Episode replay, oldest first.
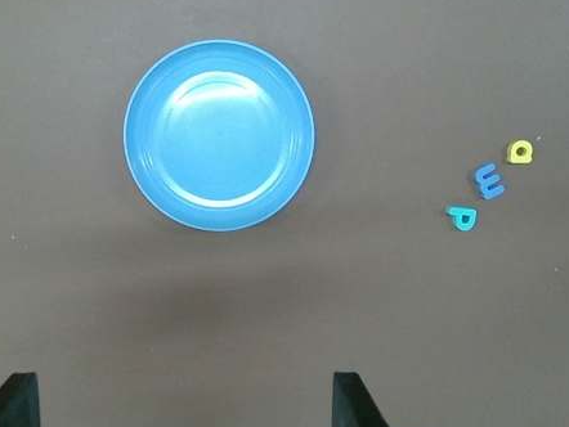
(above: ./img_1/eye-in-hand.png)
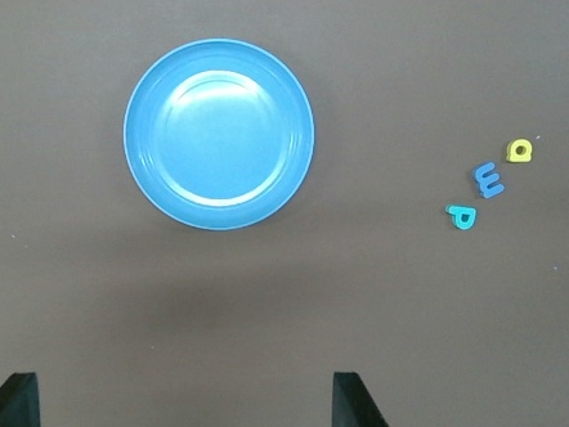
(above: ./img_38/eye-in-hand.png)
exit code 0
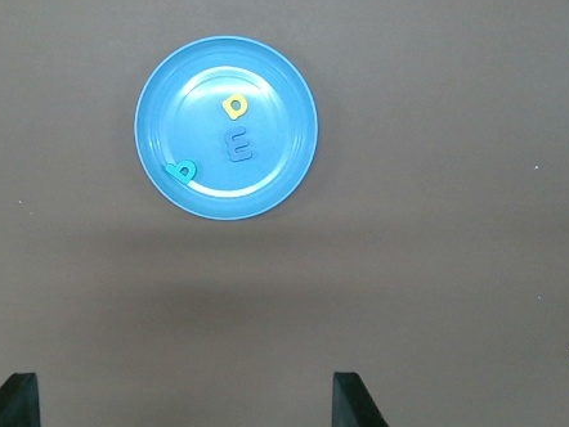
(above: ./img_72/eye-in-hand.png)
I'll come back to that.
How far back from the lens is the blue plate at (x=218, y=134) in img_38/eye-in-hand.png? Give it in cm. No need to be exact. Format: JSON {"result_cm": 53}
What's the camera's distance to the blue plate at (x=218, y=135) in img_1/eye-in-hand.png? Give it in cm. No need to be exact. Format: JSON {"result_cm": 53}
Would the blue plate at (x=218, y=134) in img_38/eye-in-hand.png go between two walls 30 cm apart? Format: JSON {"result": true}
